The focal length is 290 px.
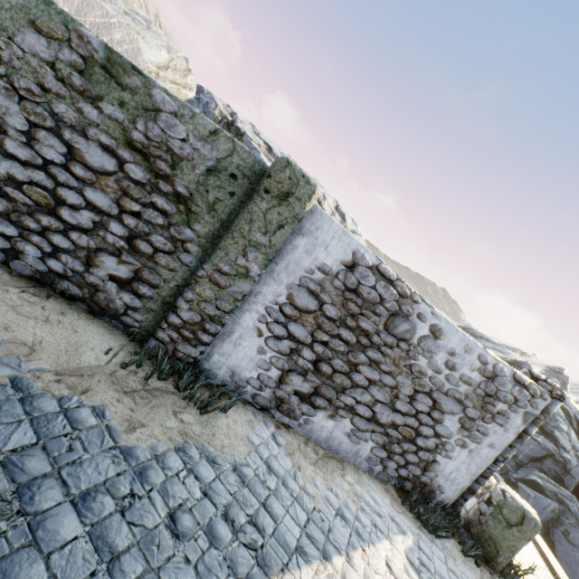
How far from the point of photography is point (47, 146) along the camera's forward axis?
11.3 ft

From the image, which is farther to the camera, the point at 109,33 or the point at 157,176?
the point at 109,33

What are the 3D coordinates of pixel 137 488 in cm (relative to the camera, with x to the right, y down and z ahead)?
(-127, 166, 241)

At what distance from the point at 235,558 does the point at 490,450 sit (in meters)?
5.07

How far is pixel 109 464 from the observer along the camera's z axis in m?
2.43

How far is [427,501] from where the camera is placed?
17.8 feet

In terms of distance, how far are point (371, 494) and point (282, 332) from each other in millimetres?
2971

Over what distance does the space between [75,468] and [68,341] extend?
5.13 ft

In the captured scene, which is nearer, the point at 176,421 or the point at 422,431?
the point at 176,421

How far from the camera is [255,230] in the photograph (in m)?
3.77

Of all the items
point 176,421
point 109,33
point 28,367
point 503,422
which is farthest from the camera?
point 109,33

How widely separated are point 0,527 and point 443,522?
613 cm

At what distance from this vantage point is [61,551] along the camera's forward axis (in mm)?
1810

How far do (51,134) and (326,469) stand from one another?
5731 mm

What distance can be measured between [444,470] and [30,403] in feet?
20.5

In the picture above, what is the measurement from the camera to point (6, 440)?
83.3 inches

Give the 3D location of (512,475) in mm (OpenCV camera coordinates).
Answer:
(8359, 6969, 10852)

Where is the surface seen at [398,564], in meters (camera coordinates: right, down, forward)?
(1.37, 3.45, 3.64)

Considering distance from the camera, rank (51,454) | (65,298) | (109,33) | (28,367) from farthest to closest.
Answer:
(109,33) > (65,298) > (28,367) > (51,454)

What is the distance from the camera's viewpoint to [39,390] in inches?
102

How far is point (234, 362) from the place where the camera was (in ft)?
14.2

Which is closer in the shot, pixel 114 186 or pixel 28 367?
pixel 28 367

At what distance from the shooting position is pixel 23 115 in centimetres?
334
